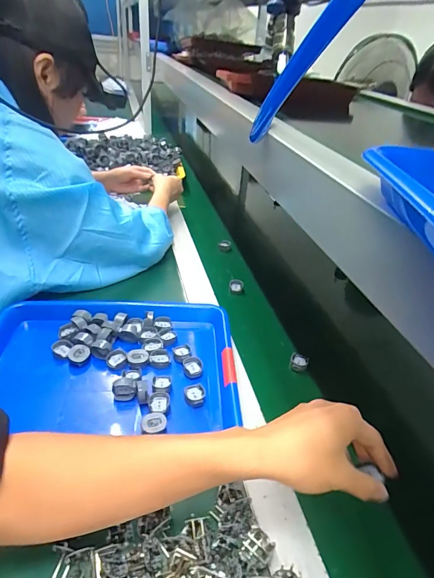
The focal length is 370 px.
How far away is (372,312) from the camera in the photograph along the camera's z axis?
1537 millimetres

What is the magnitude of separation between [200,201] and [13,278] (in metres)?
0.672

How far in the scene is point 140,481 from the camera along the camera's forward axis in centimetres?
28.5

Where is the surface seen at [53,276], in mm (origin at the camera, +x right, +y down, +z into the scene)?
(-263, -20, 592)

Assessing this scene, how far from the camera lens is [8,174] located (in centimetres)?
53.1

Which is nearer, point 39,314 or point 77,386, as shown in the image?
point 77,386

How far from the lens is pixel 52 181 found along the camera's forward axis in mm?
560

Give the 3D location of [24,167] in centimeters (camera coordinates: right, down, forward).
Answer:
(-28.4, -17.9, 54.2)

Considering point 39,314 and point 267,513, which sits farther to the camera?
point 39,314

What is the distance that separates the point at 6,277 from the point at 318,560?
0.545 m

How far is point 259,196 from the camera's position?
1.703 metres

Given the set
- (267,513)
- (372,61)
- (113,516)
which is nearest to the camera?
(113,516)

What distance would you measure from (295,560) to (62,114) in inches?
29.78

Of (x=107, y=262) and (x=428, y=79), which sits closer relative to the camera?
(x=107, y=262)

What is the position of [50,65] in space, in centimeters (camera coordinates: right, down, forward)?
(-26.0, -35.0, 57.4)

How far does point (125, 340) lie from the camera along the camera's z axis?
0.529 m

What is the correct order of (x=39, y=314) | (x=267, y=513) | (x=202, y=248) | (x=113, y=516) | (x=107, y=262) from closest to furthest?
(x=113, y=516) → (x=267, y=513) → (x=39, y=314) → (x=107, y=262) → (x=202, y=248)

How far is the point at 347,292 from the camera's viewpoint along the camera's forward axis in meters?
1.519

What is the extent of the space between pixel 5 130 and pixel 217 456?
52.3cm

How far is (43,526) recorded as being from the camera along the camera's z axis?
0.276 metres

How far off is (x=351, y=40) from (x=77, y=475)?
5.298 ft

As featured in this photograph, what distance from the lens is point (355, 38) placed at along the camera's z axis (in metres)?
1.345

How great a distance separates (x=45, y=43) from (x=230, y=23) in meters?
0.777
